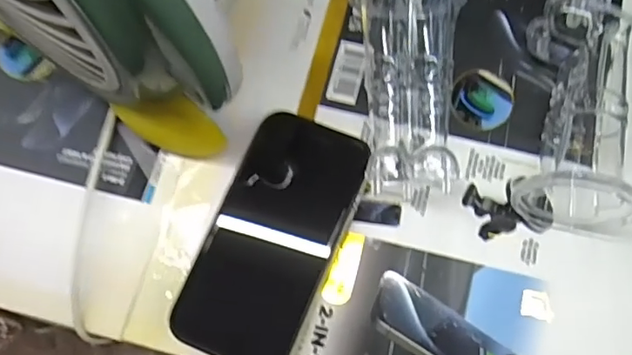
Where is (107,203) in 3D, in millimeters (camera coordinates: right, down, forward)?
(-126, 16, 346)

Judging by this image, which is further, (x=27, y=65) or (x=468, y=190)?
(x=27, y=65)

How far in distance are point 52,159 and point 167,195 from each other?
82 millimetres

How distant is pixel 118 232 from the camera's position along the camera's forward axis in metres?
0.345

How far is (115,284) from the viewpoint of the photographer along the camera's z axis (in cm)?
33.9

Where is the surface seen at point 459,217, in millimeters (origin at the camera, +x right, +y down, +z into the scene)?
(91, 25, 331)

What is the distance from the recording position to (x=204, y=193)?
34.6 cm

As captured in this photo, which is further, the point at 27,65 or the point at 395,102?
the point at 27,65

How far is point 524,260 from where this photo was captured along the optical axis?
1.051ft

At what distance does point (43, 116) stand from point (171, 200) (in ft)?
0.344

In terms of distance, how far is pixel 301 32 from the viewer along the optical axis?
14.80 inches

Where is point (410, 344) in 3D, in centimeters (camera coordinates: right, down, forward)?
(5.7, 9.9, 31.4)

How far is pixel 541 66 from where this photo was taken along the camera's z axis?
35.1cm

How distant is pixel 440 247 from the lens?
325 mm

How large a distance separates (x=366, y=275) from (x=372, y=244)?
20mm

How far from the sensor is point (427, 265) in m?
0.325

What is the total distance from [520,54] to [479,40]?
29 millimetres

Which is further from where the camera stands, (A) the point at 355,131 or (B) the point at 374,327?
(A) the point at 355,131

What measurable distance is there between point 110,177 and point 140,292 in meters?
0.077

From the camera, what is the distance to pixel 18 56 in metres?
0.389

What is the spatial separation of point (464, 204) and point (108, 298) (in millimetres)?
225
